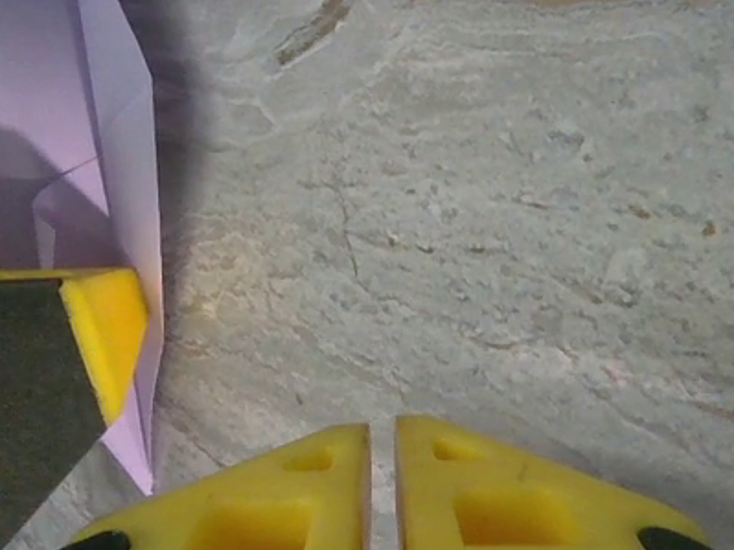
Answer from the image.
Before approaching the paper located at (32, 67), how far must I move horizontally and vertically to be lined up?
9.1cm left, 2.0cm up
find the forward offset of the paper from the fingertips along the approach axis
11.3cm
